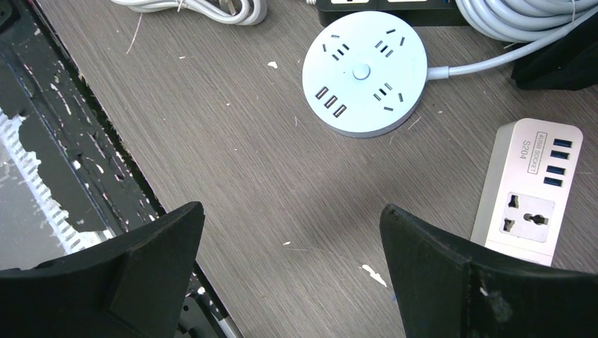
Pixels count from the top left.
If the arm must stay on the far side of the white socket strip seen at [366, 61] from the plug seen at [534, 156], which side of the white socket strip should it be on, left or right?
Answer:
Left.
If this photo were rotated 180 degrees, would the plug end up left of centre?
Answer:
Yes.
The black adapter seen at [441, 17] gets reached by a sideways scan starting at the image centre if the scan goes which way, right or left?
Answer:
Right.
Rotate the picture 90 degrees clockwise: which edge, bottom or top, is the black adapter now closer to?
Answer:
Bottom.
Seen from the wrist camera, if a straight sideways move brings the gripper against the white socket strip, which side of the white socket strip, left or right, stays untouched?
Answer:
Right.
